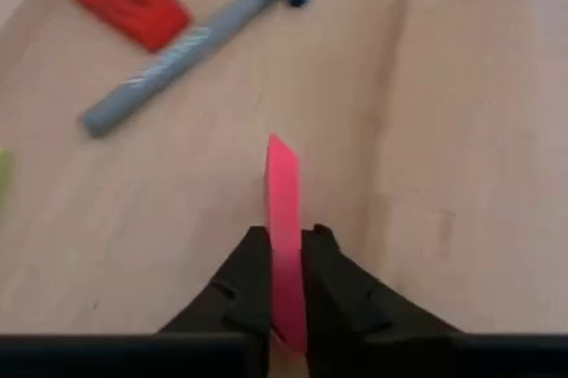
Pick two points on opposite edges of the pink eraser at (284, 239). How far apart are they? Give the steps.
True size: about 5.1 cm
Edges: (280, 140), (290, 350)
Size in the image = sqrt((290 - 280)^2 + (350 - 140)^2) = 210 px
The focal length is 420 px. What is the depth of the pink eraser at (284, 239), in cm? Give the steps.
Distance from the camera = focal length * true size / size in the image = 420 * 5.1 / 210 = 10.2 cm
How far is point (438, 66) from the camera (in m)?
0.14
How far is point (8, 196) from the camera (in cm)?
11.8
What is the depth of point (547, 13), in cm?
14.5
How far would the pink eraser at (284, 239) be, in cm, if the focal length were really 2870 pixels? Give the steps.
Distance from the camera = focal length * true size / size in the image = 2870 * 5.1 / 210 = 69.7 cm
